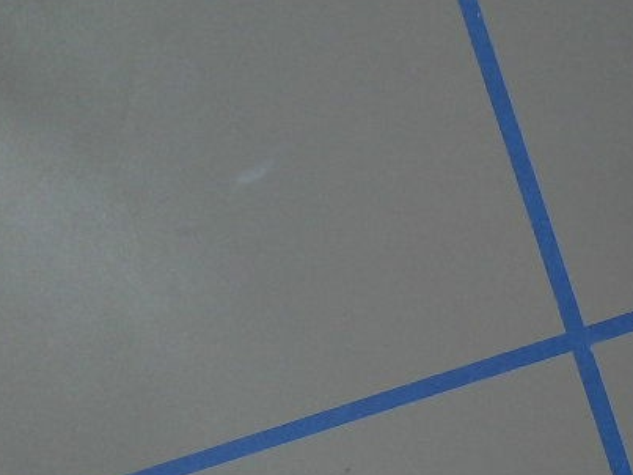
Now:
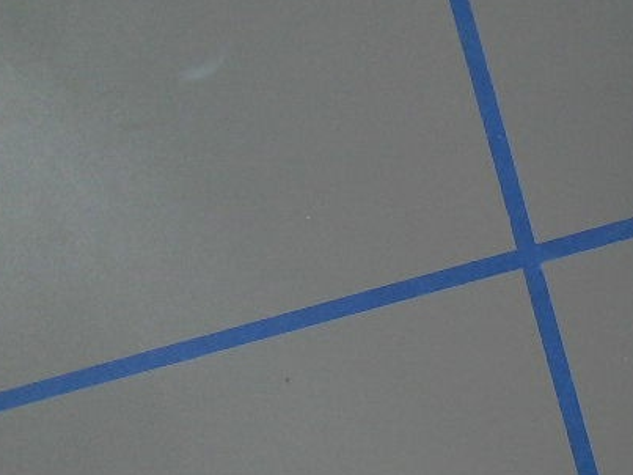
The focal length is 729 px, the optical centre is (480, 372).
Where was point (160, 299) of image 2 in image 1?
[223, 396]
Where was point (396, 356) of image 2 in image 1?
[452, 443]
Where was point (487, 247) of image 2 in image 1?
[537, 332]
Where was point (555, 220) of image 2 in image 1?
[602, 302]
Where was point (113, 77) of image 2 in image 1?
[170, 185]
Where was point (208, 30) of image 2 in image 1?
[257, 135]
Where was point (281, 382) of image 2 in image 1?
[342, 473]
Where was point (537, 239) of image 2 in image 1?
[586, 322]
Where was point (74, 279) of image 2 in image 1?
[141, 380]
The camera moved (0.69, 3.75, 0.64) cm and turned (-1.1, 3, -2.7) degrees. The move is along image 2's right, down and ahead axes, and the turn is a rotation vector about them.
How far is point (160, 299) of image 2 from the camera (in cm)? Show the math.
Match in image 1: (223, 396)
Lens distortion: small
Without the rotation = (223, 396) rotated by (1.1, -3, 2.7) degrees = (179, 369)
Disparity in y = 369 - 299 = 70 px
Pixels from centre = 369 - 372 = -3 px
Depth = (focal length * move down - pixels from centre * move ahead) / disparity = (729 * 3.75 - (-3) * 0.64) / 70 = (2733.75 - (-1.92)) / 70 = 2735.67 / 70 = 39.1 cm
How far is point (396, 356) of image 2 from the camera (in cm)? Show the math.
Match in image 1: (452, 443)
Lens distortion: small
Without the rotation = (452, 443) rotated by (1.1, -3, 2.7) degrees = (411, 427)
Disparity in y = 427 - 356 = 71 px
Pixels from centre = 427 - 372 = 55 px
Depth = (focal length * move down - pixels from centre * move ahead) / disparity = (729 * 3.75 - 55 * 0.64) / 71 = (2733.75 - 35.2) / 71 = 2698.55 / 71 = 38.0 cm
